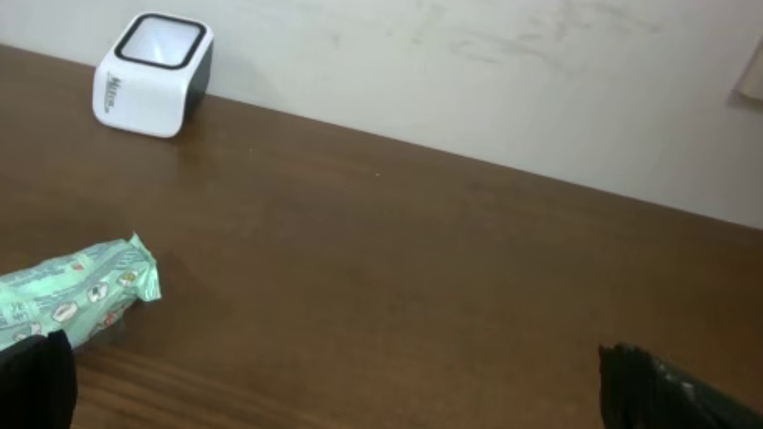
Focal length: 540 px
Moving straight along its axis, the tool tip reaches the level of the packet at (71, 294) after sixteen centimetres.
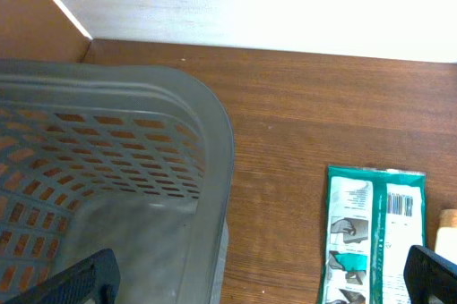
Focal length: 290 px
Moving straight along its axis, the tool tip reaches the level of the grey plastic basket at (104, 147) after nineteen centimetres.
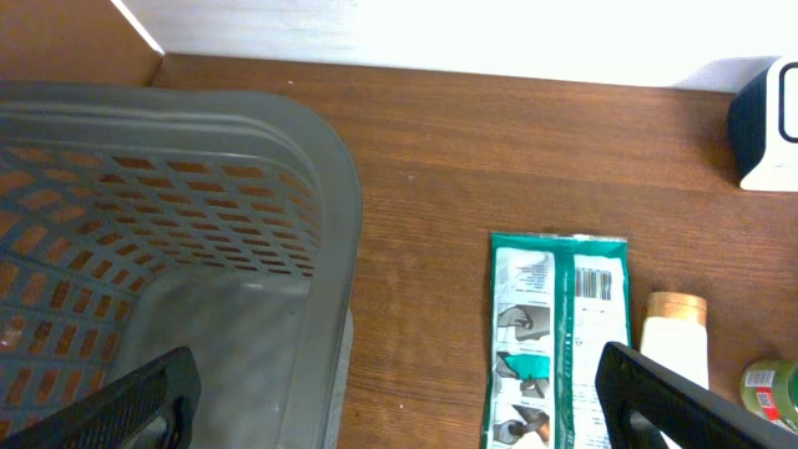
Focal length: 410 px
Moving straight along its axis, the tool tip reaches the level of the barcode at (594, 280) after twenty-eight centimetres.
